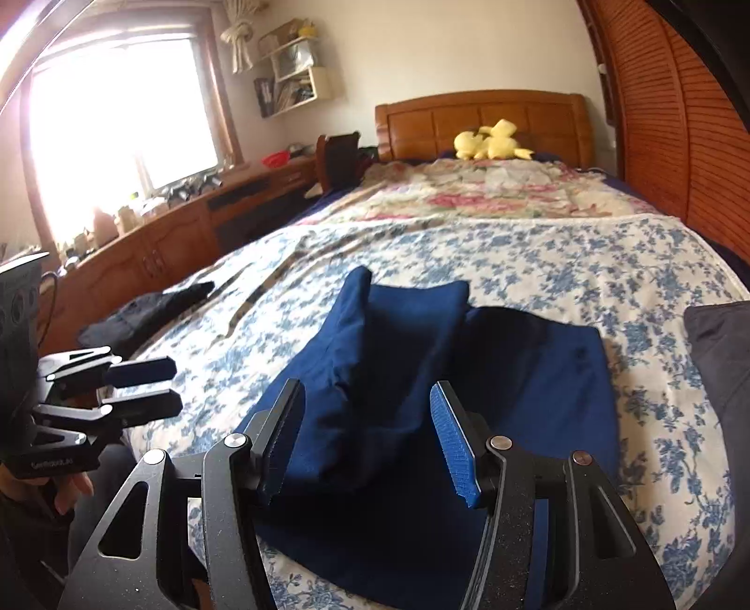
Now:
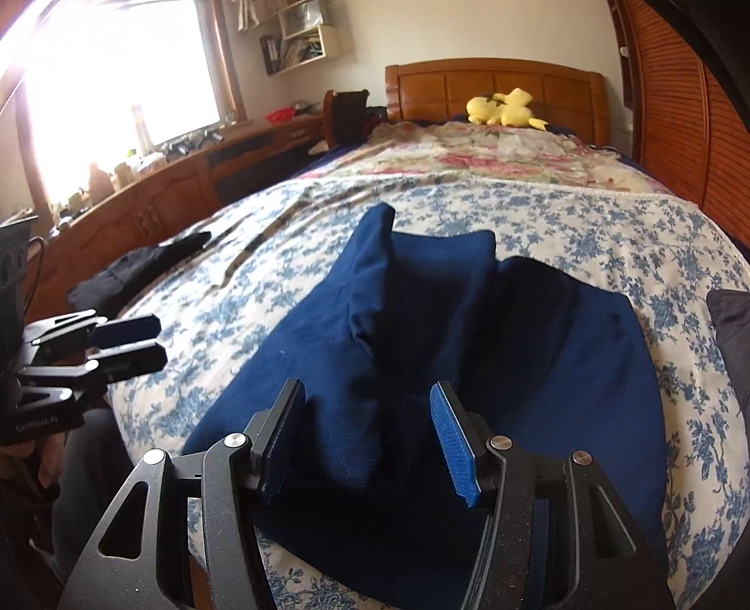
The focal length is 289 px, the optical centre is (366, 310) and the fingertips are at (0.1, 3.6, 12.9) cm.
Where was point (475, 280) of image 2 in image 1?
[443, 333]
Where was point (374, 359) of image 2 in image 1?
[349, 402]
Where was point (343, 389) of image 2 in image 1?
[324, 422]
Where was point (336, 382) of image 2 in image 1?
[319, 417]
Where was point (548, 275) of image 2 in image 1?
[517, 319]
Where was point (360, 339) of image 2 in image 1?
[338, 387]
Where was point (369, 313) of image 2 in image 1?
[347, 366]
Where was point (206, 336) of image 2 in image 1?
[215, 383]
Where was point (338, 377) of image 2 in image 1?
[320, 414]
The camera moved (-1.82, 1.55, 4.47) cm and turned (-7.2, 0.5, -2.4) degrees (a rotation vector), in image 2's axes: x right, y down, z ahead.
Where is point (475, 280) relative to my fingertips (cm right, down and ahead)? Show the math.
Same point in image 1: (443, 333)
Lens distortion: too large to triangulate
Depth ≈ 22.3 cm
Right of the camera ≈ 8.8 cm
Down from the camera ≈ -2.4 cm
Offset = (right, down, depth) − fingertips = (8.8, -2.4, 22.3) − (0.1, 3.6, 12.9) = (8.7, -6.0, 9.4) cm
Would closing now pinch that exact spot? no
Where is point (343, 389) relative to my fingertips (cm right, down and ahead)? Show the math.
Same point in image 1: (324, 422)
Lens distortion: too large to triangulate
Depth ≈ 13.5 cm
Right of the camera = (x − centre x) × depth / focal length = (343 − 366) × 13.5 / 289 = -1.1 cm
Down from the camera = (y − centre y) × depth / focal length = (389 − 310) × 13.5 / 289 = 3.7 cm
Offset = (right, down, depth) − fingertips = (-1.1, 3.7, 13.5) − (0.1, 3.6, 12.9) = (-1.2, 0.1, 0.6) cm
Would closing now pinch that exact spot? maybe
